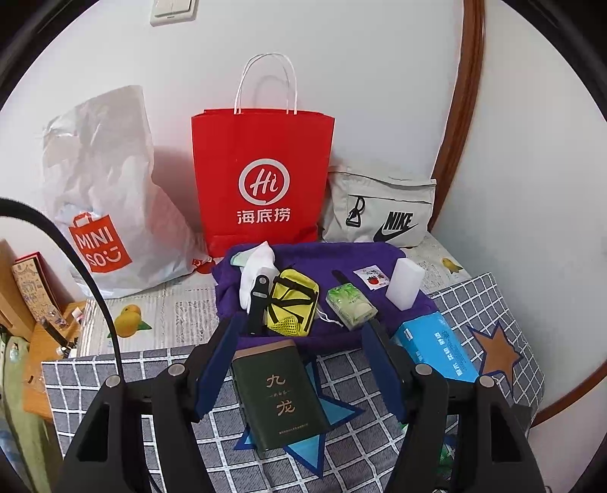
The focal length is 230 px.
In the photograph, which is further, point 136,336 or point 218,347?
point 136,336

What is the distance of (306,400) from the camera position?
21.5cm

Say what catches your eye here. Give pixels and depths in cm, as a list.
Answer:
- dark box (279,394): 21.6 cm

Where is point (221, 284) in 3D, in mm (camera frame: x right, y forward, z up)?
(-119, 340, -31)

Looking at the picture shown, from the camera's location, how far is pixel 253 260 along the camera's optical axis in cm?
37.2

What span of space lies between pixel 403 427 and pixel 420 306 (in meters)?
0.214

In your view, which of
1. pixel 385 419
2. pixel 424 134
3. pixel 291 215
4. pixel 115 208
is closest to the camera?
pixel 115 208

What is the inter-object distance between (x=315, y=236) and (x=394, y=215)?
18.4 cm

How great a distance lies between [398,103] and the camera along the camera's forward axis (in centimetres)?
46.8

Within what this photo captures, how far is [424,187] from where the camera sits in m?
0.511

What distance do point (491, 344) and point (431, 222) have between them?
0.531 metres

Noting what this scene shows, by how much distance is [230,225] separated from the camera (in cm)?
40.5

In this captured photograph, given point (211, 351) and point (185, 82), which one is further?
point (185, 82)

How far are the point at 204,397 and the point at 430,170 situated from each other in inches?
33.55

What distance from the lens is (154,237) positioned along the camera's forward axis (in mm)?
288

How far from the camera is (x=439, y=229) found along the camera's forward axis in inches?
29.22

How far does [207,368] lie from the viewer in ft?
0.249

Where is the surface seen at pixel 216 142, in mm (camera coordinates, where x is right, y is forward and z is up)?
(-124, 298, 182)
